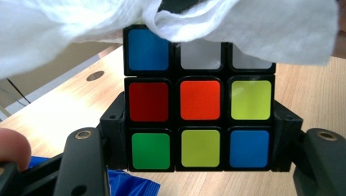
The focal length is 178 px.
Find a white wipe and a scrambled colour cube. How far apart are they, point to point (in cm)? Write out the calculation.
White wipe: at (246, 28), depth: about 6.4 cm
Scrambled colour cube: at (200, 99), depth: about 7.4 cm
Offset across the image: about 3.0 cm
Depth offset = 7.4 - 6.4 = 1.0 cm
Total distance = sqrt(offset across the image^2 + depth offset^2) = sqrt(3.0^2 + 1.0^2) = 3.2 cm
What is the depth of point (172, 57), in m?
0.07
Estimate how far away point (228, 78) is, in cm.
7.3
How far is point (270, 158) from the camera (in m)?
0.08
